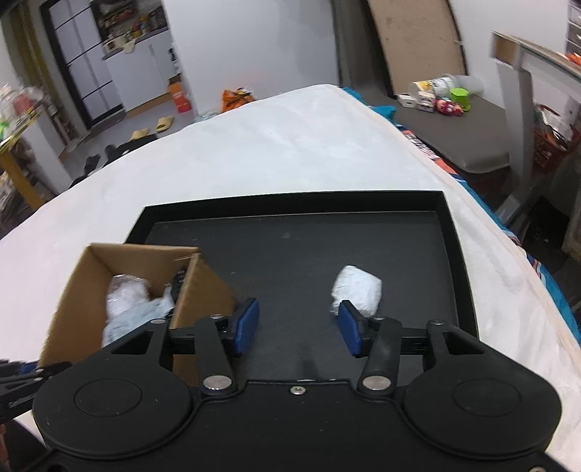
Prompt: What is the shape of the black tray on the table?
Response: Rectangular

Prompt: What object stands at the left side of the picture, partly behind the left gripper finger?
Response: An open cardboard box

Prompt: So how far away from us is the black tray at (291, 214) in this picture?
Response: about 12.8 in

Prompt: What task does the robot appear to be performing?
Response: Picking up or placing a small item

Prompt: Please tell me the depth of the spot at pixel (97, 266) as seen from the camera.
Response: about 8.9 in

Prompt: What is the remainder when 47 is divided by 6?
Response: The remainder when 47 is divided by 6 is 5.

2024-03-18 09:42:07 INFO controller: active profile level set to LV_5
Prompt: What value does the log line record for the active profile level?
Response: The log line records the active profile level as LV_5.

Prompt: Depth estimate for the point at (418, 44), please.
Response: about 22.0 in

